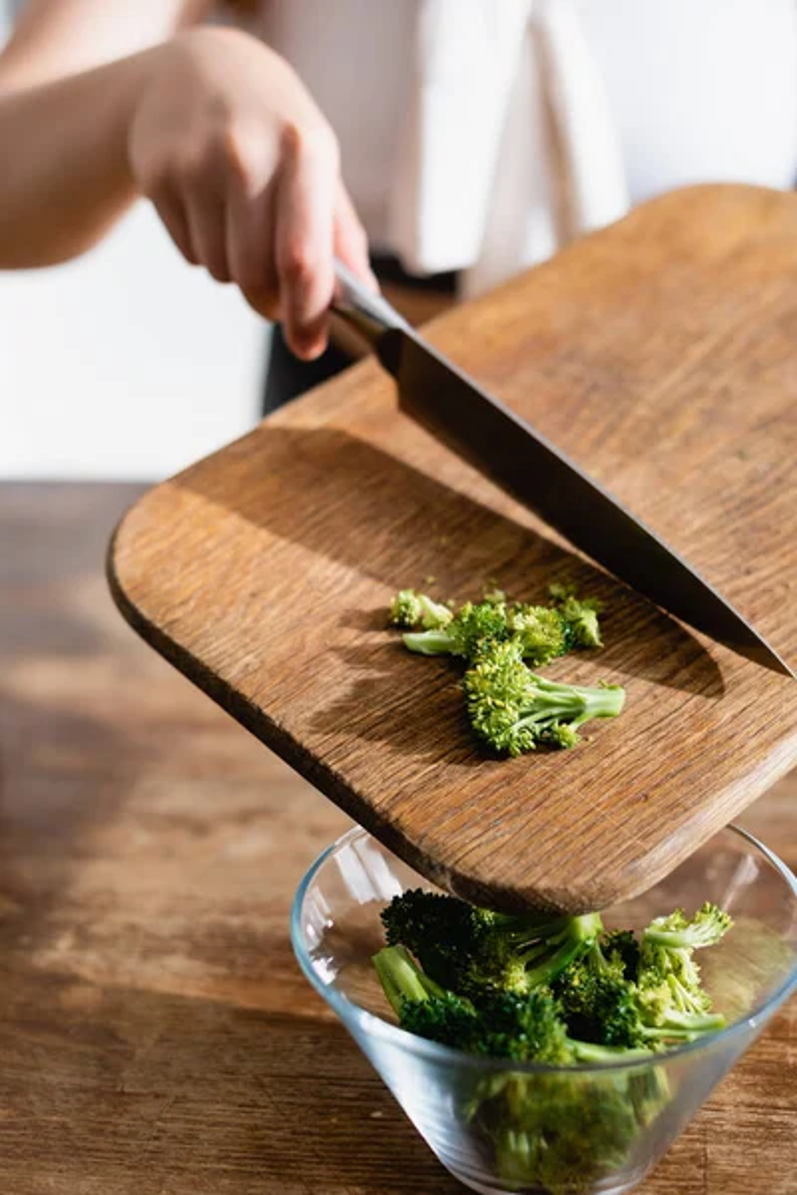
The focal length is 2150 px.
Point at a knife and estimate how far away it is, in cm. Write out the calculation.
Position in the image: (540, 473)
Opposite edges: (337, 297), (792, 676)
Size in pixels = √((792 − 337)² + (676 − 297)²) = 592 px
Real size ≈ 22.8 cm
Depth = focal length × real size / size in pixels = 2150 × 22.8 / 592 = 82.8 cm
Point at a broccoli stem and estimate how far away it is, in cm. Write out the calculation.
Position in the image: (572, 704)
Opposite edges: (525, 714), (624, 700)
Size in pixels = √((624 − 525)² + (714 − 700)²) = 100 px
Real size ≈ 3.5 cm
Depth = focal length × real size / size in pixels = 2150 × 3.5 / 100 = 75.2 cm
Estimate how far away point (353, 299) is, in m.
0.880
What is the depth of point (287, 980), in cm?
82.7
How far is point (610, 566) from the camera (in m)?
0.808
